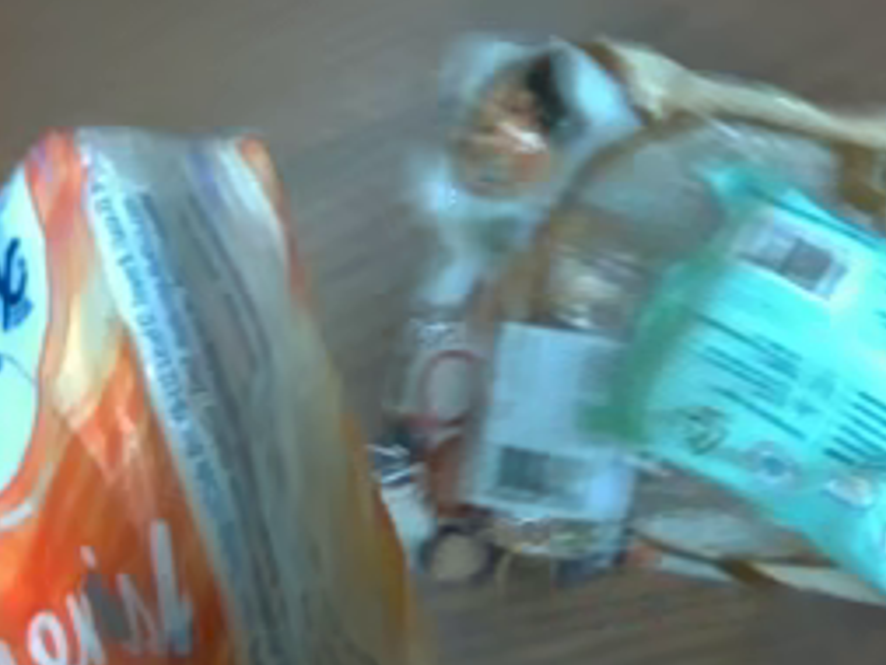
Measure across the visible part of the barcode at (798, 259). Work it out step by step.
Actual size ~ 2.2 cm
Edge pixels: (749, 235), (837, 279)
Size in pixels = sqrt((837 - 749)**2 + (279 - 235)**2) = 98 px
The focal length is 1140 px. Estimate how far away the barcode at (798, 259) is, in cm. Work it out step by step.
Depth = focal length * actual size / size in pixels = 1140 * 2.2 / 98 = 25.6 cm
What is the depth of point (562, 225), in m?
0.300
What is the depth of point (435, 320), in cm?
32.0
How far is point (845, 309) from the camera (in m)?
0.263
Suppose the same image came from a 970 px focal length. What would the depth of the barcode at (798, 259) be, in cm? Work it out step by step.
Depth = focal length * actual size / size in pixels = 970 * 2.2 / 98 = 21.8 cm
